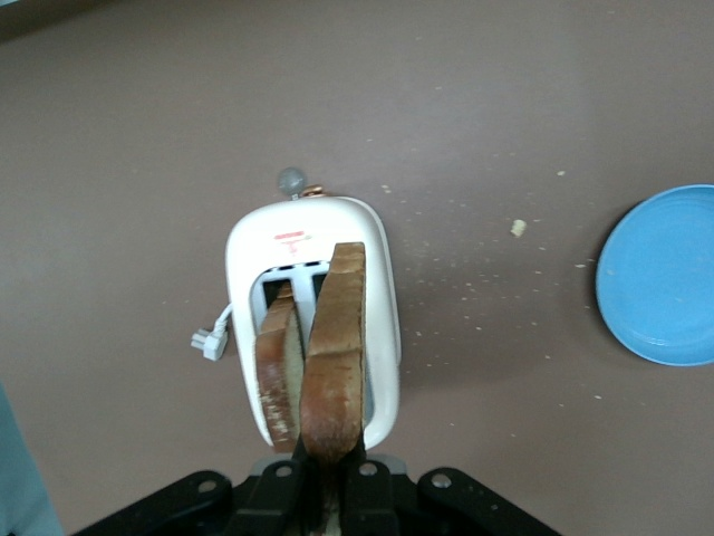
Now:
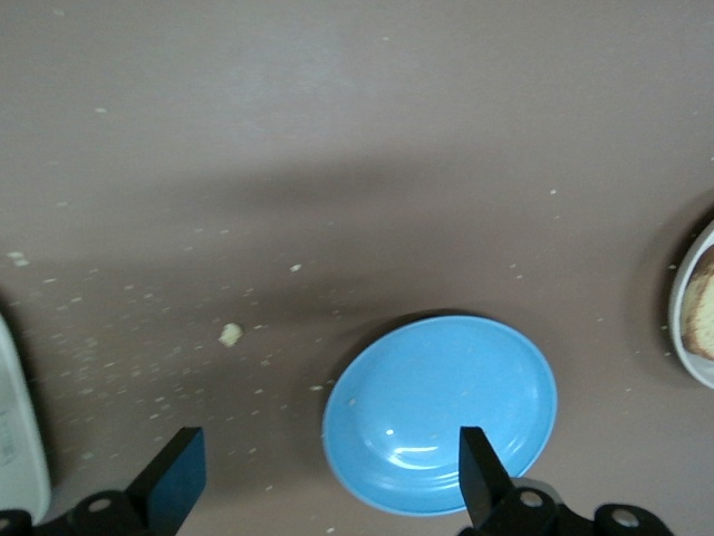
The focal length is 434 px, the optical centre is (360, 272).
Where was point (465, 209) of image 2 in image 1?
[680, 114]
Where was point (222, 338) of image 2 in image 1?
[512, 231]
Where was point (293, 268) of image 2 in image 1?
[559, 173]
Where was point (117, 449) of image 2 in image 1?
[438, 327]
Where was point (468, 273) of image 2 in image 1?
[688, 161]
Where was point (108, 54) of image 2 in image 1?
[442, 55]
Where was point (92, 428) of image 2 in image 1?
[422, 311]
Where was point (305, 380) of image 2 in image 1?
[571, 260]
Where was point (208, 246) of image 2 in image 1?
[501, 165]
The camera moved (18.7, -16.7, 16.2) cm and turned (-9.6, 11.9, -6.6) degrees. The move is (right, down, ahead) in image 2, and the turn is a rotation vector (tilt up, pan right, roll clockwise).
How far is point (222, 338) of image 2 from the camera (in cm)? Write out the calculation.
In image 1: (512, 231)
Lens distortion: small
Corrected for the turn = (512, 231) rotated by (9.6, -11.9, 6.6) degrees = (427, 172)
Disparity in x = 427 - 222 = 205 px
Pixels from centre = 427 - 360 = 67 px
Depth = (focal length · move right - pixels from centre · move ahead) / disparity = (434 · 18.7 - 67 · 16.2) / 205 = (8115.8 - 1085.4) / 205 = 7030.4 / 205 = 34.3 cm
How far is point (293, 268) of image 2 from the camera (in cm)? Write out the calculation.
In image 1: (559, 173)
Lens distortion: small
Corrected for the turn = (559, 173) rotated by (9.6, -11.9, 6.6) degrees = (478, 122)
Disparity in x = 478 - 293 = 185 px
Pixels from centre = 478 - 360 = 118 px
Depth = (focal length · move right - pixels from centre · move ahead) / disparity = (434 · 18.7 - 118 · 16.2) / 185 = (8115.8 - 1911.6) / 185 = 6204.2 / 185 = 33.5 cm
